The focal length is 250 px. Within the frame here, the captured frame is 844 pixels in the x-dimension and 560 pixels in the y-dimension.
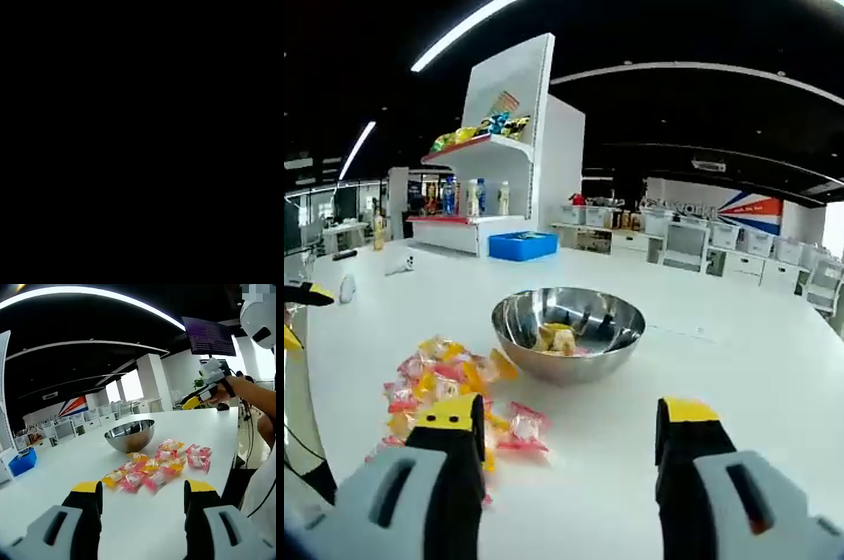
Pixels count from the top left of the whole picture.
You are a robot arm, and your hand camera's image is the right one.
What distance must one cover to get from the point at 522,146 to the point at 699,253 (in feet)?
6.045

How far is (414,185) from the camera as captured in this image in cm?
601.6

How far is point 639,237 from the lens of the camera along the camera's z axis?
2345 mm

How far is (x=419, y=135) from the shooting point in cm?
379.1

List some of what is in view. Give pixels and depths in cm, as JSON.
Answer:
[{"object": "steel bowl", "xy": [566, 331], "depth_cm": 37.6}]

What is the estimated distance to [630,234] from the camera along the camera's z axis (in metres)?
2.384

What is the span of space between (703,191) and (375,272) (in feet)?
22.670

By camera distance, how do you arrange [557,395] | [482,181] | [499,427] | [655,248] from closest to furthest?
[499,427]
[557,395]
[482,181]
[655,248]

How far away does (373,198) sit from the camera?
195.40 inches

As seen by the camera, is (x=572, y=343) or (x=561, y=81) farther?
(x=561, y=81)

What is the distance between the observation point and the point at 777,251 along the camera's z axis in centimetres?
164.0

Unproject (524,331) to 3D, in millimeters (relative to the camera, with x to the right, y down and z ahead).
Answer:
(-59, 78, 364)

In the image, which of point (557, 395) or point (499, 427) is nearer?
point (499, 427)

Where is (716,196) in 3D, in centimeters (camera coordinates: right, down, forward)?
(402.3, -224.1, 537.2)

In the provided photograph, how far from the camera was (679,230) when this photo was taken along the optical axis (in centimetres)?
212.3

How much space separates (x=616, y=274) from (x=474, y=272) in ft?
1.626

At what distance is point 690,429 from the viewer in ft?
0.224

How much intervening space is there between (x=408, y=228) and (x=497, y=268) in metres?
6.898
